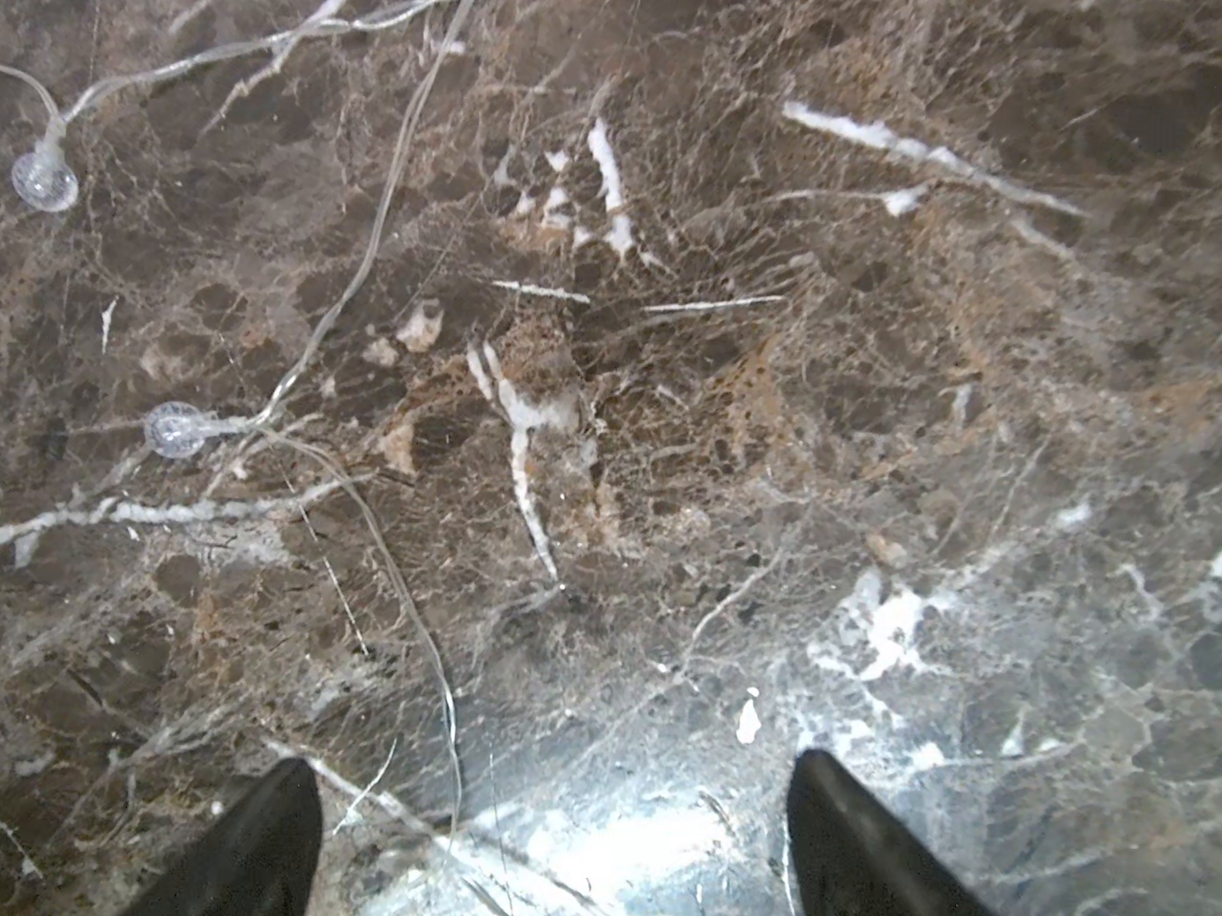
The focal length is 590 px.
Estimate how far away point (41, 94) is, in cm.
20.5
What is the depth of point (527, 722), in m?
0.179
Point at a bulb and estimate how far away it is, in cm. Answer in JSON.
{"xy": [41, 178], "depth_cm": 20.4}
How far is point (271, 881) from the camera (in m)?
0.081
